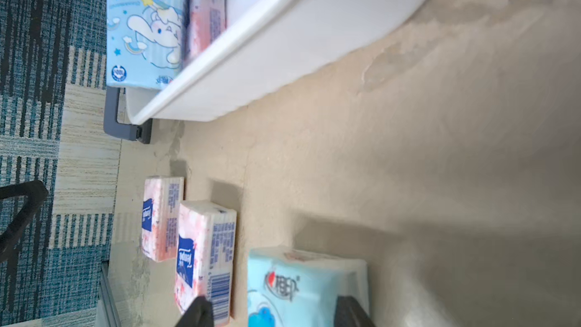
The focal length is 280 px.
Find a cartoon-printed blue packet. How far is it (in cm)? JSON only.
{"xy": [145, 3], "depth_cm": 20.6}
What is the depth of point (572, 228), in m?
0.076
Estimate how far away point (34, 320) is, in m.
0.596
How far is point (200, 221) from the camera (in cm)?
18.9
